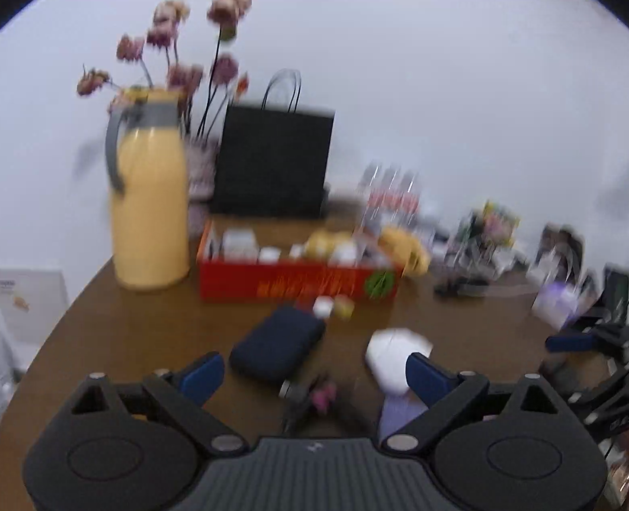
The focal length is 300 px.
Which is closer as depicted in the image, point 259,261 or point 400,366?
point 400,366

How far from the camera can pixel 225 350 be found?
330mm

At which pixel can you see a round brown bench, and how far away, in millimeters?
[134, 328], 332 millimeters

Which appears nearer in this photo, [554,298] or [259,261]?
[259,261]

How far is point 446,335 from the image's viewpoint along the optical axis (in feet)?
1.40

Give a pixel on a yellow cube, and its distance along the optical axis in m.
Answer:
(344,308), 0.446 m

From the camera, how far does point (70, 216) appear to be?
662mm

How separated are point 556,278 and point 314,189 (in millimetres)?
820

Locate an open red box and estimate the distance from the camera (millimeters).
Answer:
[295,282], 440 millimeters

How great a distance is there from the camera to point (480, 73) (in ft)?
2.44

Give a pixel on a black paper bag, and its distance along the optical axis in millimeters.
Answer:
(273,159), 657 millimeters

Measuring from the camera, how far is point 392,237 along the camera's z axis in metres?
0.63

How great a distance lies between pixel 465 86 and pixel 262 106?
2.140ft

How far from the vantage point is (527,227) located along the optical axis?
3.350ft

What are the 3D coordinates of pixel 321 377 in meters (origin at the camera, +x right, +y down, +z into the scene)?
(0.007, 0.133, 0.308)

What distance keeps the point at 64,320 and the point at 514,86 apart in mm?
1380

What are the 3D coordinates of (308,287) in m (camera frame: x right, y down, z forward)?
(-0.009, 0.049, 0.451)

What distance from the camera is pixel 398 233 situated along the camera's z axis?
0.67 metres

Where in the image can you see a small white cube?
[323,306]

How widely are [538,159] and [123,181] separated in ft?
4.36

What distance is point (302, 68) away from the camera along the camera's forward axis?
0.68m

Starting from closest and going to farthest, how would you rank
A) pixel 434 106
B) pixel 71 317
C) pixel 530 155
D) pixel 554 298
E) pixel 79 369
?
pixel 79 369
pixel 71 317
pixel 554 298
pixel 434 106
pixel 530 155

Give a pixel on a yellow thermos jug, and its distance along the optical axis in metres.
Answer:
(149, 203), 0.386 metres
